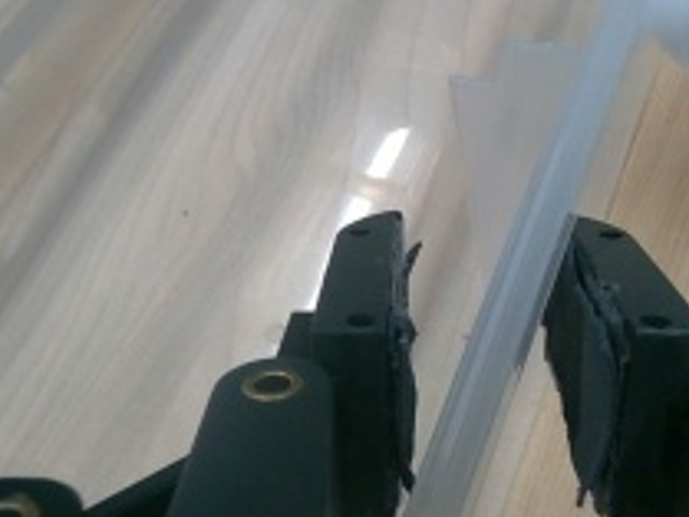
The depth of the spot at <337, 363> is 8.3 cm.
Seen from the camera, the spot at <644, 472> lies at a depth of 7.8 cm.
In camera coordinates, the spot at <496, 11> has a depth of 23.2 cm.
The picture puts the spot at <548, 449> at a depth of 16.1 cm.
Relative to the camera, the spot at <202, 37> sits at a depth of 25.5 cm.
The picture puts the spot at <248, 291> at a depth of 20.2 cm.
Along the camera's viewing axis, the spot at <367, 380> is 8.3 cm out.
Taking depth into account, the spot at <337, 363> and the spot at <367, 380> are 0.4 cm apart.
